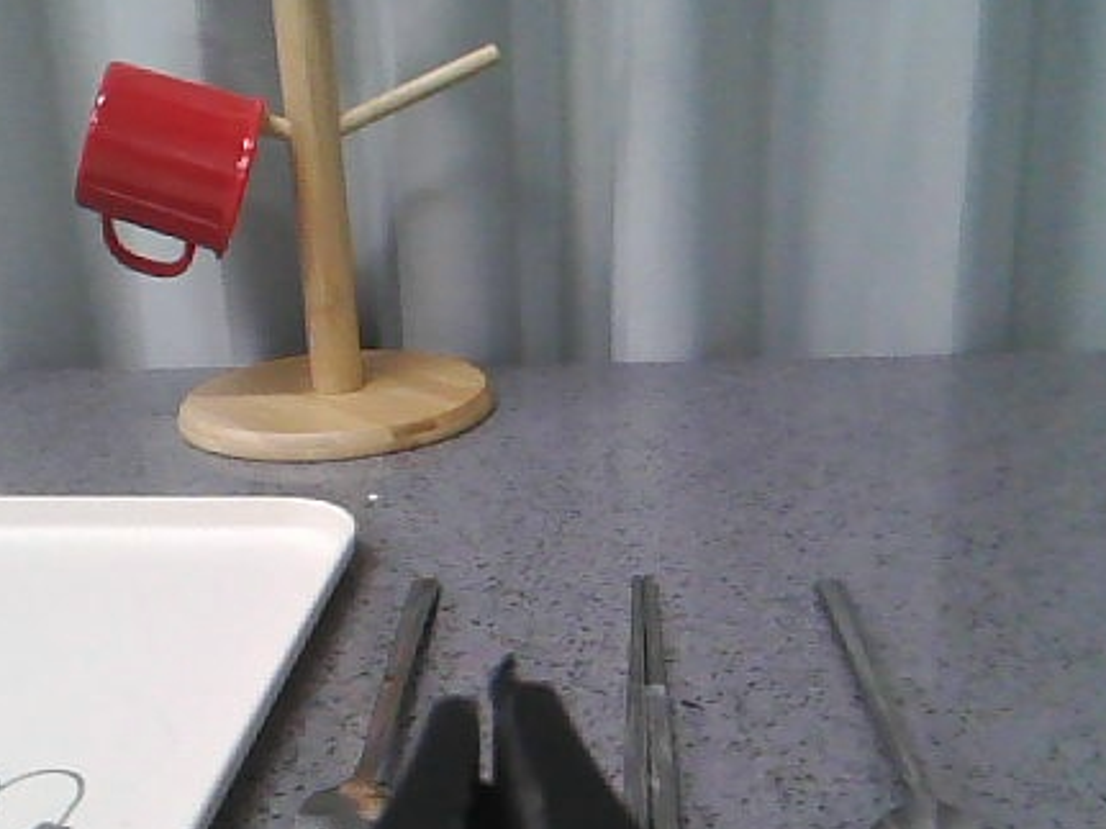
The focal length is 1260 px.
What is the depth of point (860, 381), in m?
0.621
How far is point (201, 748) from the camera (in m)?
0.329
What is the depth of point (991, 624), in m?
0.376
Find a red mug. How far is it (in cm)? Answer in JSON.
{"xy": [168, 150], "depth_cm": 51.9}
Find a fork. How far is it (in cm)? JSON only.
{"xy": [340, 814], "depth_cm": 26.6}
